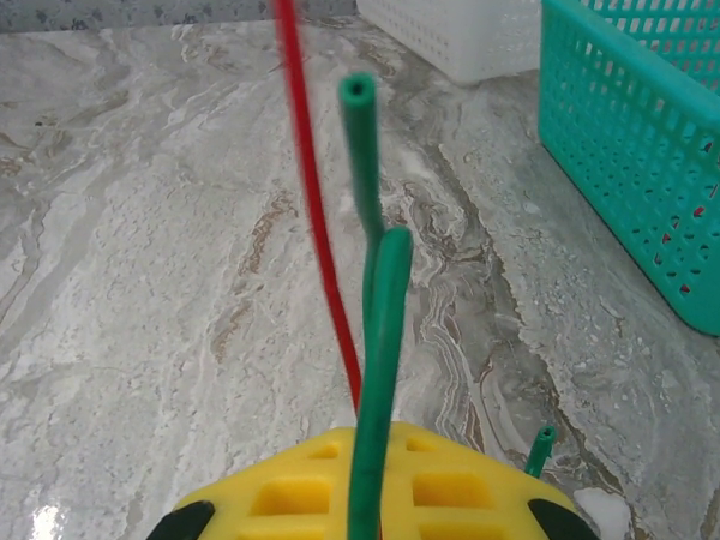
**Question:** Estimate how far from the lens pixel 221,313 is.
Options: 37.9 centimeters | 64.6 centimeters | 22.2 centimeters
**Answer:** 22.2 centimeters

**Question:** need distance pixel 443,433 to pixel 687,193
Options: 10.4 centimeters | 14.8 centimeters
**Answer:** 14.8 centimeters

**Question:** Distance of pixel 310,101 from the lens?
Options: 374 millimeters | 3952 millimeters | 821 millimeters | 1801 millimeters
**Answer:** 374 millimeters

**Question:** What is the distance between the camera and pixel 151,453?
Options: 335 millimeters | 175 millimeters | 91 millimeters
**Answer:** 175 millimeters

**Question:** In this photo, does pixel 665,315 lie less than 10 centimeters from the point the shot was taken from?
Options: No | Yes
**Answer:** No

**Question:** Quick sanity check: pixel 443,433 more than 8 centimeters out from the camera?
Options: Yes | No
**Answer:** Yes

